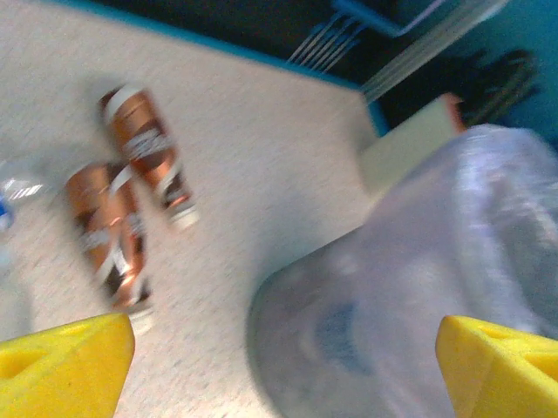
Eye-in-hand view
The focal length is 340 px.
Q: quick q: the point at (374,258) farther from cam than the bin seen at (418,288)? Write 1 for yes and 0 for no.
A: 1
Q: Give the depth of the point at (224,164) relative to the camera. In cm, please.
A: 48.4 centimetres
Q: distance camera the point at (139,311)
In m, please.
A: 0.311 metres
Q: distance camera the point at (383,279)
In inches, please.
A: 9.7 inches
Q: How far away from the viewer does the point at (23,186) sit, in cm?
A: 27.6 centimetres
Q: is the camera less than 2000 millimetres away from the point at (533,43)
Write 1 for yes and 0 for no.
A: 1
